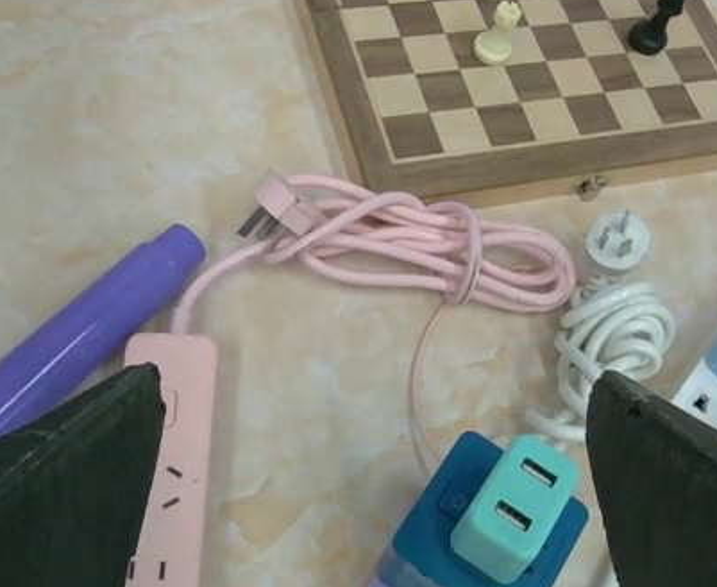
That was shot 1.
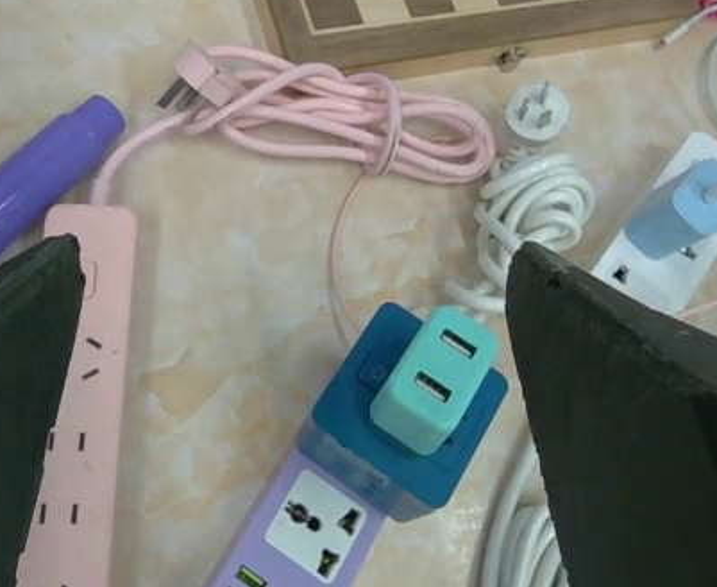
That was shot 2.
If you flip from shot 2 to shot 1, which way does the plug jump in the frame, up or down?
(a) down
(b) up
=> a
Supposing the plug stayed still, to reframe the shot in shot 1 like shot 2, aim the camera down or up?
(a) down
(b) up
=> a
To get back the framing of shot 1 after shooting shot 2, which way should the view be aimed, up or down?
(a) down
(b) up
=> b
